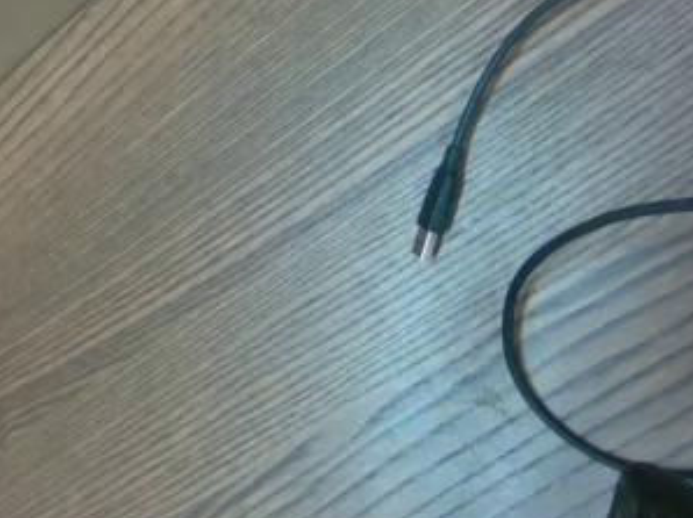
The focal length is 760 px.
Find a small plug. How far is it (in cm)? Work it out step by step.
Location: (436, 212)
Opposite edges: (421, 259), (458, 149)
Size in pixels = √((458 − 421)² + (259 − 149)²) = 116 px
Actual size ≈ 5.0 cm
Depth = focal length × actual size / size in pixels = 760 × 5.0 / 116 = 32.8 cm
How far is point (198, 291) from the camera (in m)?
0.38
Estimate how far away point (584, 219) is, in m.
0.31
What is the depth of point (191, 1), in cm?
38.7
